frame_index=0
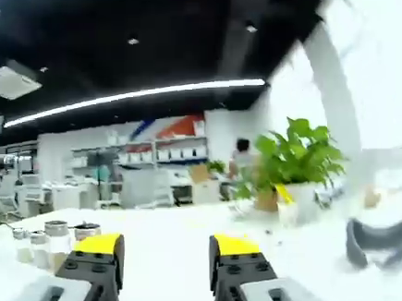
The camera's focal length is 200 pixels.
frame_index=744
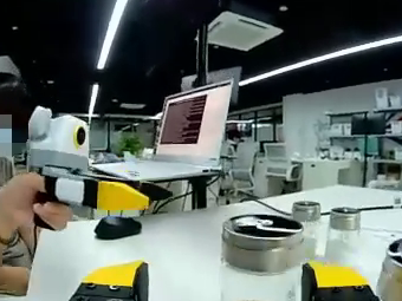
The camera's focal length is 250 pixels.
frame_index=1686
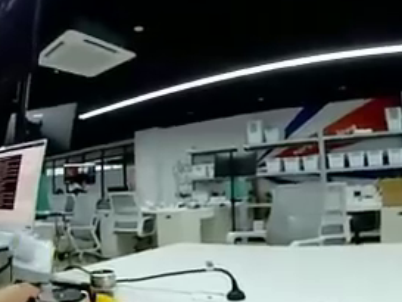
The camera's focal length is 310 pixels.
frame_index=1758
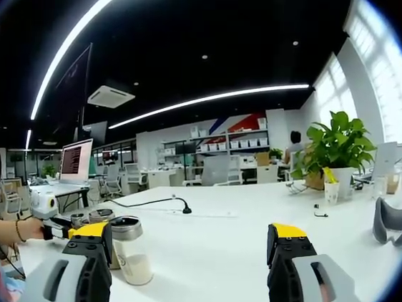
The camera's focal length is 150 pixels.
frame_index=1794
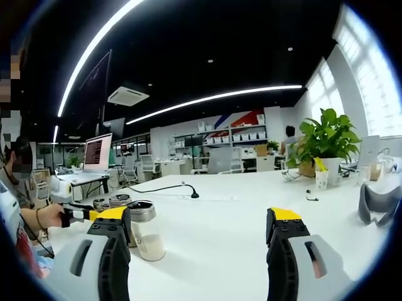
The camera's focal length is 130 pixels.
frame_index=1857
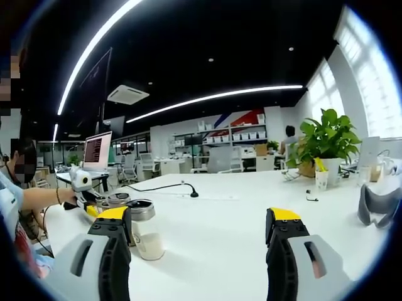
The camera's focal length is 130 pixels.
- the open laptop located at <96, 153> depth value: 0.66m
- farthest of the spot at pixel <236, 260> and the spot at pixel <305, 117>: the spot at pixel <305, 117>
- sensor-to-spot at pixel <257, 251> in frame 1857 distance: 0.19m
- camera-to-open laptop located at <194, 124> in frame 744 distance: 0.76m
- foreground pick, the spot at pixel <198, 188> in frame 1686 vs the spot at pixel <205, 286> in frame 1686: the spot at pixel <205, 286> in frame 1686
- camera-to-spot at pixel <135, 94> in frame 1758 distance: 3.14m
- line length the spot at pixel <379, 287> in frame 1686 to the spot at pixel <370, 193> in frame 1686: 2.79m
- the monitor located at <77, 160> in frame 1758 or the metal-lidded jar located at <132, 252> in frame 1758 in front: the metal-lidded jar
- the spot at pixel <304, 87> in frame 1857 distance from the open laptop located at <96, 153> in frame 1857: 4.90m
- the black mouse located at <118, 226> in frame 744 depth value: 0.46m
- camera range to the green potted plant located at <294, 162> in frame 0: 0.62m
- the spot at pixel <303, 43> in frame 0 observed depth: 2.44m
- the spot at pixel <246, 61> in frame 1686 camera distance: 3.92m
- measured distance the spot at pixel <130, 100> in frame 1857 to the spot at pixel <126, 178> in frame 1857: 2.10m
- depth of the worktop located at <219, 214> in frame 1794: 0.39m
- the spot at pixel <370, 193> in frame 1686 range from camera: 2.91m
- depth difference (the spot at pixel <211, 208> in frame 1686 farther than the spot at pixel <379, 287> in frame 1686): 3.63m
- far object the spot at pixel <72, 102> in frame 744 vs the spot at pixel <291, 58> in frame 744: the spot at pixel <72, 102> in frame 744
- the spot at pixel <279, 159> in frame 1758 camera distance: 2.90m
